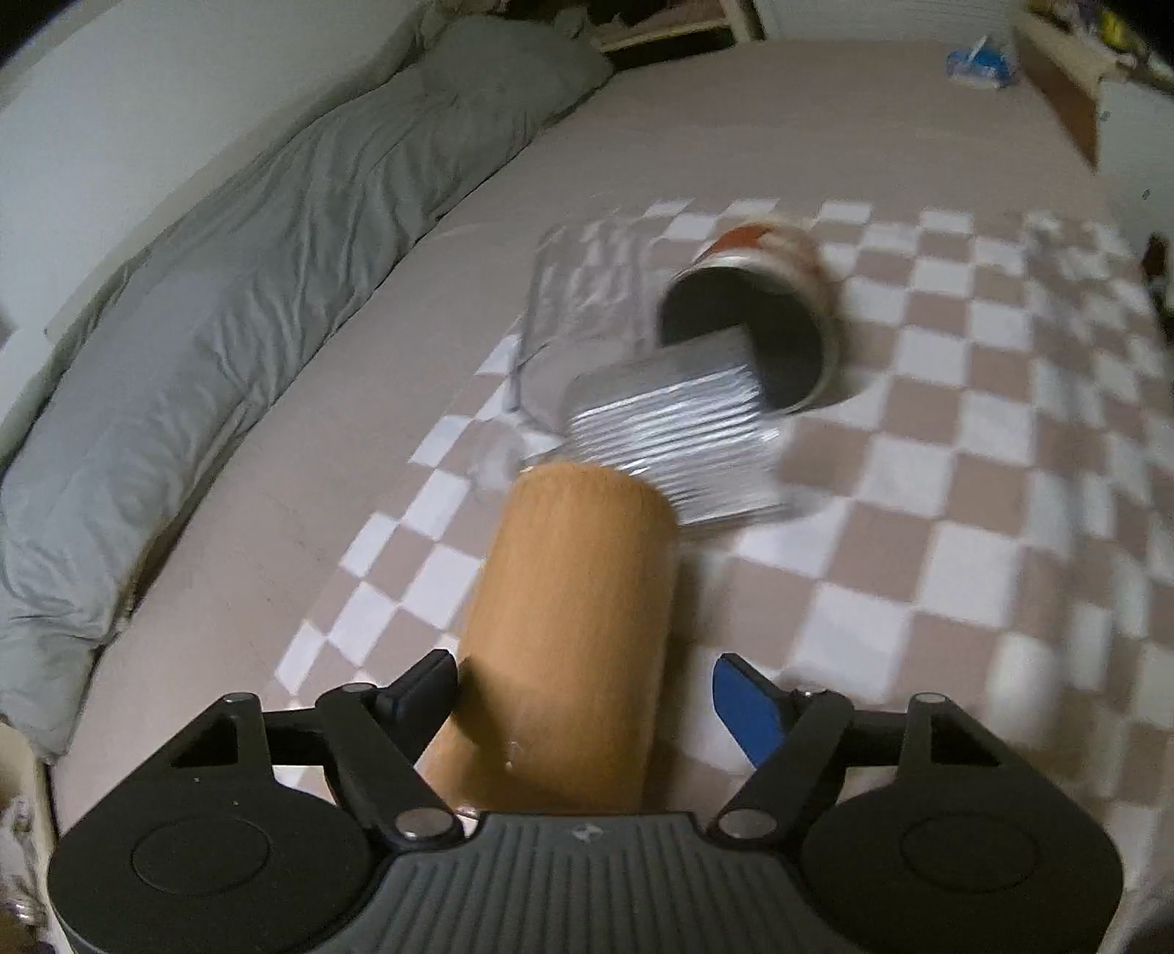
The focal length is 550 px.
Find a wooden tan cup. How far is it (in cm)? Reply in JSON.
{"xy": [564, 637], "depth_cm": 14.7}
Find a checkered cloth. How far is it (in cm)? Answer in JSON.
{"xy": [976, 541], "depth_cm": 17.9}
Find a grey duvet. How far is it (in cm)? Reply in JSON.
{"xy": [234, 299], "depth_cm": 68.8}
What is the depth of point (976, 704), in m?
0.150
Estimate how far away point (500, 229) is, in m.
0.724
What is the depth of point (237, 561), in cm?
53.8
